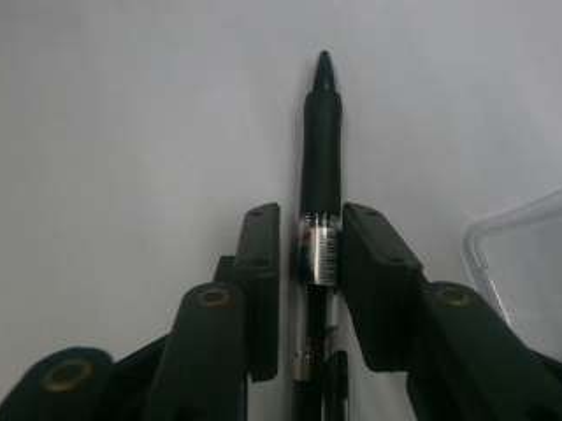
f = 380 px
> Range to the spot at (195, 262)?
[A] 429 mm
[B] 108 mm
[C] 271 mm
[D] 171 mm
[B] 108 mm
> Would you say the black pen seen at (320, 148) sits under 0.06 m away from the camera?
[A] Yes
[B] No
[B] No
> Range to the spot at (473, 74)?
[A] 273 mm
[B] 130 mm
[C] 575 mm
[B] 130 mm
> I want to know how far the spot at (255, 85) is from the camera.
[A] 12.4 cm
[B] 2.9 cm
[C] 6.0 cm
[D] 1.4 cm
[A] 12.4 cm
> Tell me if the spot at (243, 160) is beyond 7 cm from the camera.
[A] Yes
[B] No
[A] Yes
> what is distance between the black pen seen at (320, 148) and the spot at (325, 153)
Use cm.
0.2 cm.
